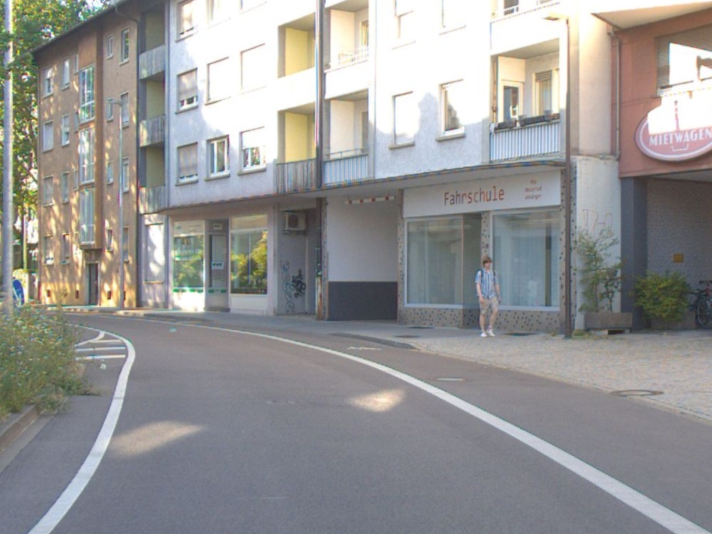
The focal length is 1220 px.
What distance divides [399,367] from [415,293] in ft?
47.7

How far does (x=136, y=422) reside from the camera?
43.7 ft

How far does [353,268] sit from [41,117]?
1302 inches

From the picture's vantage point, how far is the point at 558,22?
96.1ft

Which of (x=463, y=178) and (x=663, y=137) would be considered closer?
(x=663, y=137)

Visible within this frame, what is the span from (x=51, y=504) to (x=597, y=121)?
22269 millimetres

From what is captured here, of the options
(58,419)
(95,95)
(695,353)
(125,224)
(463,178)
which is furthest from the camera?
(95,95)

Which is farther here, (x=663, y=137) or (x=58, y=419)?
(x=663, y=137)

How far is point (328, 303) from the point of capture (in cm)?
3928

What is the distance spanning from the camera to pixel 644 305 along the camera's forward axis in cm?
2898

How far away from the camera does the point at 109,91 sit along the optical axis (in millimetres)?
57792

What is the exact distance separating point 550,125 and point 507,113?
229 cm

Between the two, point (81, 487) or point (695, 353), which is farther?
point (695, 353)

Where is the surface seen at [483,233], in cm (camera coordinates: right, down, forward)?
(332, -83, 3172)

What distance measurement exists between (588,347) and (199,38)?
27835mm

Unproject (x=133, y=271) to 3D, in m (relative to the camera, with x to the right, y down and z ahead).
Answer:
(-9.81, 0.19, 54.91)

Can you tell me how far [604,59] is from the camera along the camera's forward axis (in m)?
29.3

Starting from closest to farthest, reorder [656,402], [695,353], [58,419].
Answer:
1. [58,419]
2. [656,402]
3. [695,353]

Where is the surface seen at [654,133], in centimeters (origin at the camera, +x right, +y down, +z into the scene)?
(691, -294, 2797)

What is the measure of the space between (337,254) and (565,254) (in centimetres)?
1186

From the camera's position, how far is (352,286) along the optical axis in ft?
130

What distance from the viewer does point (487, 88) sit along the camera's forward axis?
104 ft

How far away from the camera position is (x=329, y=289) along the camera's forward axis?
129 ft
